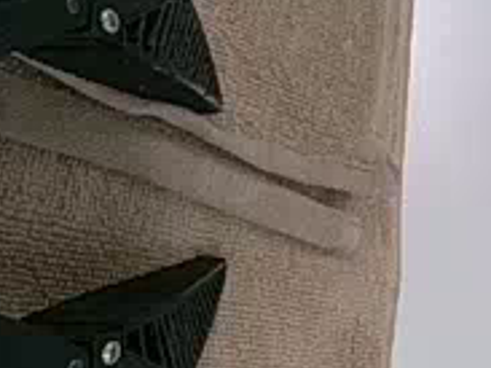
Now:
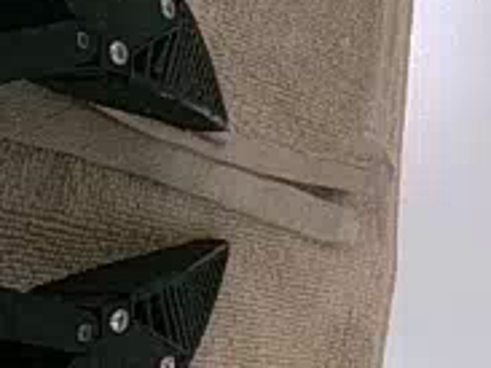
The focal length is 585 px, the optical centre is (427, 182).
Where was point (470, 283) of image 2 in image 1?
[476, 287]
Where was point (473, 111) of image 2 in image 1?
[474, 116]
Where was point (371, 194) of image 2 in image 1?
[375, 197]
